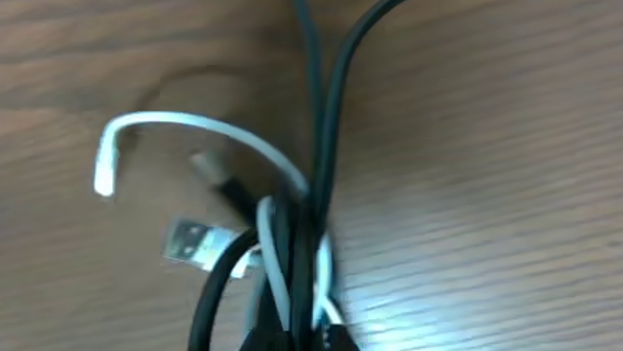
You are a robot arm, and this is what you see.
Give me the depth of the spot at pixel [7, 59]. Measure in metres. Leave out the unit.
0.175
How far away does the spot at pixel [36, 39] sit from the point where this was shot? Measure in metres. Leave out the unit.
0.174
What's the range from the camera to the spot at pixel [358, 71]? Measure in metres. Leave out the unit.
0.168
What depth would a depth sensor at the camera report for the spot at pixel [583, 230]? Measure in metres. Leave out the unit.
0.165
